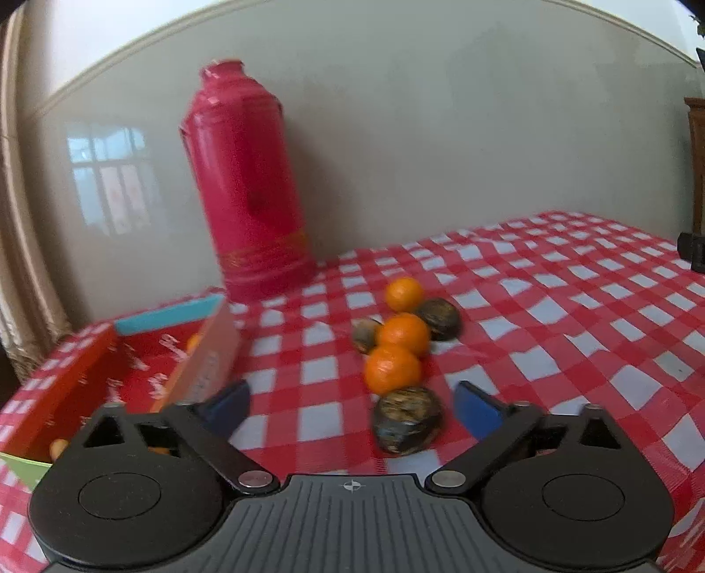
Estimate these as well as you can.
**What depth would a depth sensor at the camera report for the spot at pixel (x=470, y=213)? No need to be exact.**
59 centimeters

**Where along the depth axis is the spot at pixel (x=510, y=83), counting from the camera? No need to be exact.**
49 centimeters

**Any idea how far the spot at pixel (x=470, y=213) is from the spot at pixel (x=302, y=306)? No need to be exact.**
38 centimeters

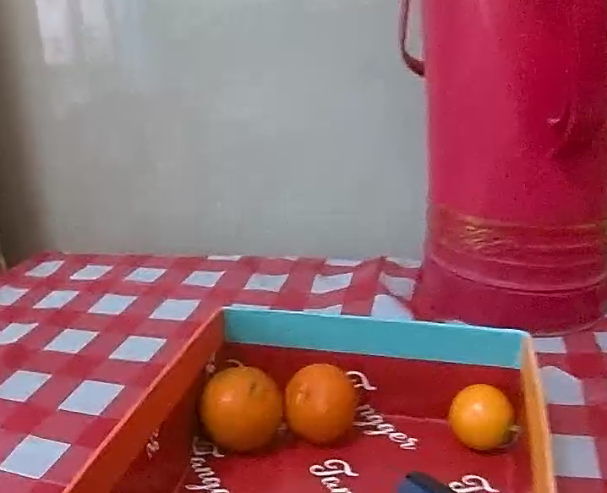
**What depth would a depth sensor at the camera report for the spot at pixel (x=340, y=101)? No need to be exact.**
55 centimeters

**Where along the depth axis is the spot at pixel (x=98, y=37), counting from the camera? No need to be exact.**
58 centimeters

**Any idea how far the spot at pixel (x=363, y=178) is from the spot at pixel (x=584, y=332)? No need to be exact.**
24 centimeters

